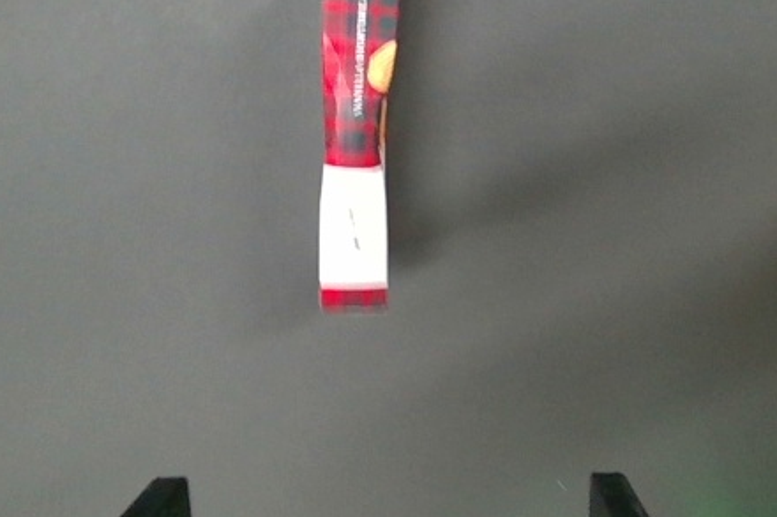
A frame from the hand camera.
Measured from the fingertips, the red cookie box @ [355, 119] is ten inches away.
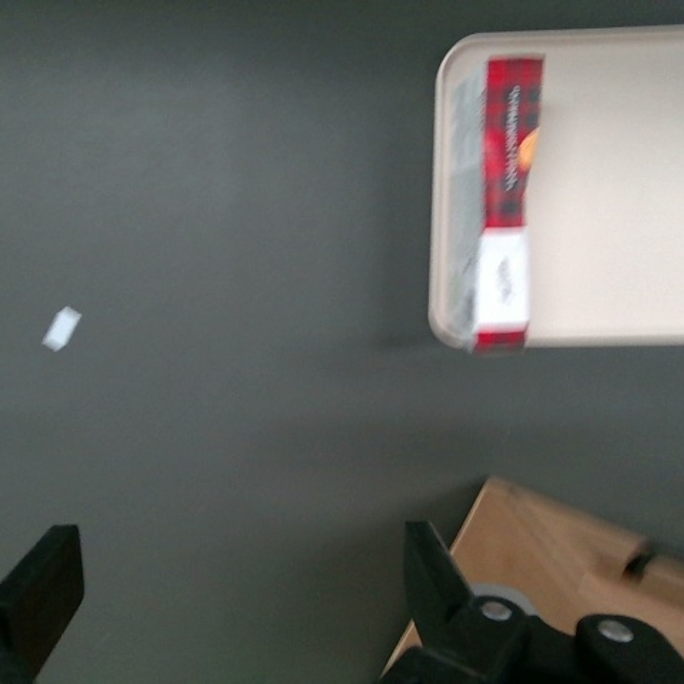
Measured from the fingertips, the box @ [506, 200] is fourteen inches away.
